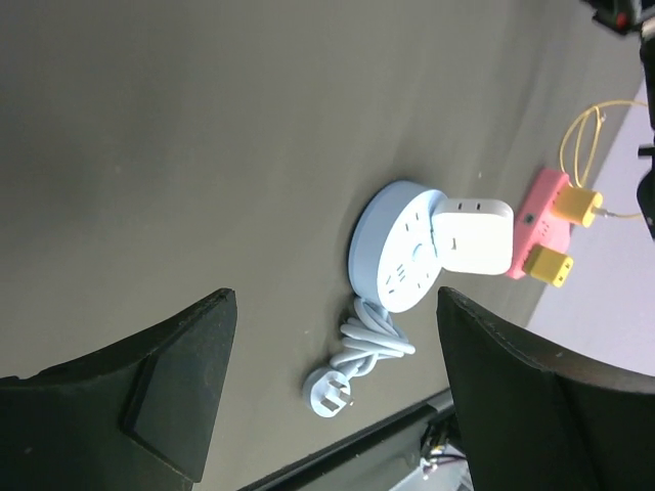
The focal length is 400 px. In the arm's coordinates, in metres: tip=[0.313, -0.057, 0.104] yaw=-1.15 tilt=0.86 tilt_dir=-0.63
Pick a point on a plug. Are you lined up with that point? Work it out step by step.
Plug: pixel (325, 389)
Going straight down, the gripper lands at: (213, 226)
Offset right in the picture: about 0.065 m
Offset up in the picture: about -0.160 m
Picture right, in the arm's axes = (cos(yaw), sin(yaw)) = (cos(-1.15), sin(-1.15)) = (0.408, -0.913)
Picture up, in the arm's axes = (-sin(yaw), cos(yaw)) = (0.913, 0.408)
Move = offset right * picture right + offset up * picture up = 0.065 * (0.408, -0.913) + (-0.160) * (0.913, 0.408) = (-0.120, -0.125) m
Goal = tip + move = (0.313, -0.057) + (-0.120, -0.125) = (0.193, -0.182) m
Distance to move = sqrt((-0.120)^2 + (-0.125)^2) = 0.173 m
Lined up (within 0.02 m)? 0.173 >= 0.02, so no
